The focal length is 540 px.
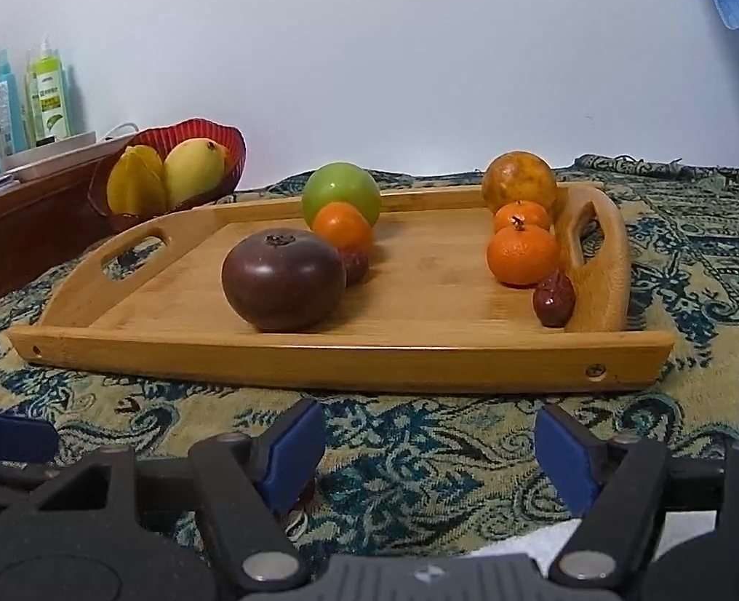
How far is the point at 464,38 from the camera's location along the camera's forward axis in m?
0.703

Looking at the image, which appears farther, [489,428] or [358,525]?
[489,428]

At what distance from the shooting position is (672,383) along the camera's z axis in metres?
0.207

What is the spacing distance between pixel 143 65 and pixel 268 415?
839mm

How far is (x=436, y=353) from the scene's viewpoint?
8.67 inches

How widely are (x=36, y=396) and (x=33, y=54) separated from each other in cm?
75.2

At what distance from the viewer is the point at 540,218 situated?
1.079 ft

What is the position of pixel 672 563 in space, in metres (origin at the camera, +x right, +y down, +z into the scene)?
(0.035, 0.032, 0.052)

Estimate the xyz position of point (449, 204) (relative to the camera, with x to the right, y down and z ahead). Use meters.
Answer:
(0.066, -0.081, 0.447)

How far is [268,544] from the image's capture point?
0.065 meters

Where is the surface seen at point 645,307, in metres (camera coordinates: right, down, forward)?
(0.147, 0.005, 0.264)

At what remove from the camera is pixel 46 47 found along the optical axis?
0.735 meters

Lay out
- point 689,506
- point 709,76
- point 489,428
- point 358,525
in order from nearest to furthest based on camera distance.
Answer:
point 689,506 → point 358,525 → point 489,428 → point 709,76

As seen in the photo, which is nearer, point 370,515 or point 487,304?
point 370,515

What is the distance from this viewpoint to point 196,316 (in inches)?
12.93

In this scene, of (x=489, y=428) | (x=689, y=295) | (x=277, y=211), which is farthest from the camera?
(x=277, y=211)

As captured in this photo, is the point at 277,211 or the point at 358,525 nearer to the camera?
the point at 358,525

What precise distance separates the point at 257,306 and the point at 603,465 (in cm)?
21.0

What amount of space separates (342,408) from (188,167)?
1.532ft

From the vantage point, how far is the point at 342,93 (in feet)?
2.563

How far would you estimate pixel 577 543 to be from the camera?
0.200 feet

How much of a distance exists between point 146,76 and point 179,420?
808 millimetres

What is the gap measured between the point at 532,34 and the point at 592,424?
65.2 cm
